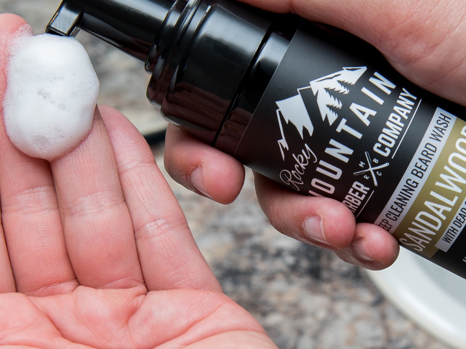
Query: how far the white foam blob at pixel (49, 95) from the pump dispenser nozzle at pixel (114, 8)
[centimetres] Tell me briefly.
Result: Roughly 3.3 cm in a straight line.
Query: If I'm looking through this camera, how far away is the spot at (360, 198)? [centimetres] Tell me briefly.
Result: Close to 24.0 cm.
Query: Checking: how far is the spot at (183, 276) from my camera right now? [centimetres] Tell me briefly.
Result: Around 26.8 cm.
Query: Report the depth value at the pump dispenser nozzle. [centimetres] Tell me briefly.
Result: The pump dispenser nozzle sits about 24.3 cm away.
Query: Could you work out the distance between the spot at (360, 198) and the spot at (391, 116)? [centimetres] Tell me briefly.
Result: Close to 2.5 cm.
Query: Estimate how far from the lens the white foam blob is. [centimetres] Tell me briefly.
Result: 25.2 cm, roughly.
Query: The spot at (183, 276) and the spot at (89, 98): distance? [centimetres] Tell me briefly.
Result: approx 6.2 cm
